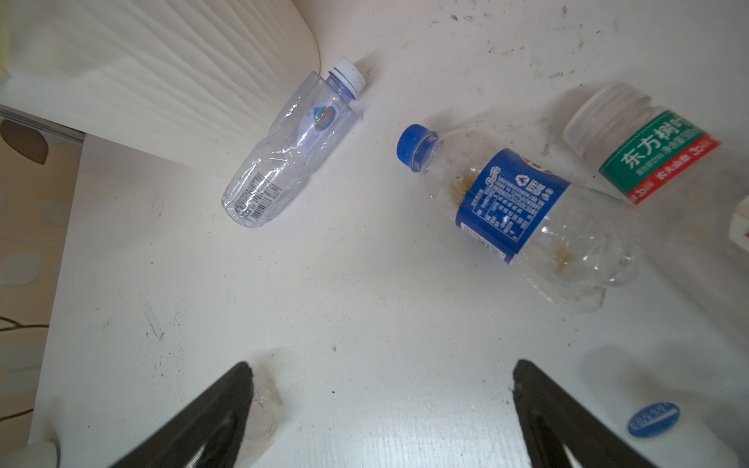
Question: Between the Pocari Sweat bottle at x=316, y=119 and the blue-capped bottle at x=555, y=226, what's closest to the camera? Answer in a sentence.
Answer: Of the Pocari Sweat bottle at x=316, y=119 and the blue-capped bottle at x=555, y=226, nearest the camera position is the blue-capped bottle.

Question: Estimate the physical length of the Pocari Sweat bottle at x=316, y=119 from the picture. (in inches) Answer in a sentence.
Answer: A ruler laid along the Pocari Sweat bottle at x=316, y=119 would read about 7.1 inches.

